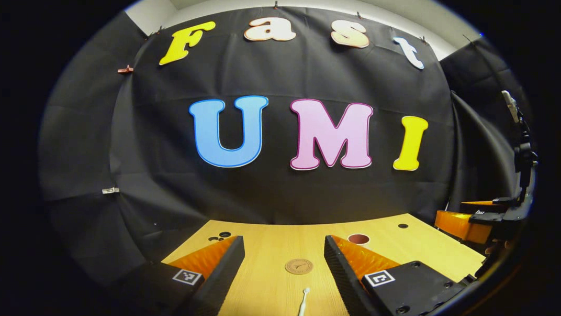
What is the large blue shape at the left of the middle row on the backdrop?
The letter U
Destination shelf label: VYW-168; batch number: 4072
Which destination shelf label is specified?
VYW-168
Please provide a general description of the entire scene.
A wide-angle view shows a light wooden table in front of a black cloth backdrop decorated with large colourful letters. A few small round items and a thin pale object rest on the table. Black and orange gripper fingers with square black-and-white markers reach in from the bottom, and another orange and black device is visible on the right.
distance camera the point at (360,192)
No need to be exact.
Approximately 70 centimetres.
